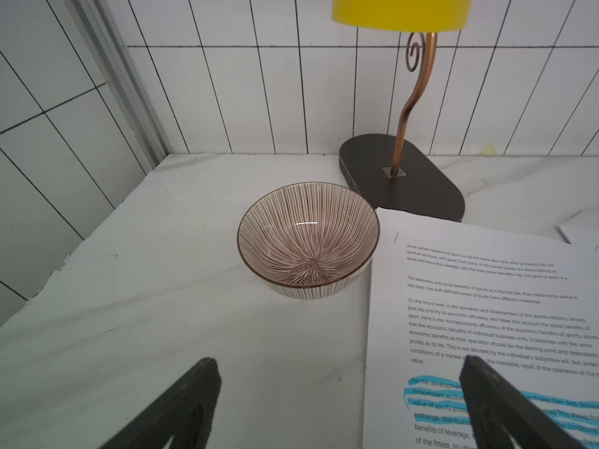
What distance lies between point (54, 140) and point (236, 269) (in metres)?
0.266

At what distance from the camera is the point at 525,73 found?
1.024 feet

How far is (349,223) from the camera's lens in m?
0.226

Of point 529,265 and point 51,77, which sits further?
point 51,77

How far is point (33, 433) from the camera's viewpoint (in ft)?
0.592

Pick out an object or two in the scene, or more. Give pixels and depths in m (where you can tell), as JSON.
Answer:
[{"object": "striped bowl", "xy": [308, 240], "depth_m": 0.242}, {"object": "blue band", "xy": [437, 394]}]

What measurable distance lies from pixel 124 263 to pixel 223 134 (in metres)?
0.243

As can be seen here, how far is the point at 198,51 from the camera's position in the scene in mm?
368

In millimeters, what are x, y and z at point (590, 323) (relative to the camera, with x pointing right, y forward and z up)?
(237, 174, -76)

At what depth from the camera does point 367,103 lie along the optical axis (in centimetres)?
37.4

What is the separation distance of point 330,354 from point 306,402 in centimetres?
3.3

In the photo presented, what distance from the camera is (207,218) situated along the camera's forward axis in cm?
31.4

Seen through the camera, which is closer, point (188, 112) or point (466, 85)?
point (466, 85)

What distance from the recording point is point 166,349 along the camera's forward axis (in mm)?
207

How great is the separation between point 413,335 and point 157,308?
0.214 meters

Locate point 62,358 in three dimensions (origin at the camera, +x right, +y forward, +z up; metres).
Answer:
(-0.173, 0.213, -0.094)

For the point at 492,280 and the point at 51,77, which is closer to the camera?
the point at 492,280

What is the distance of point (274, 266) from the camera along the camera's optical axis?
0.214 m
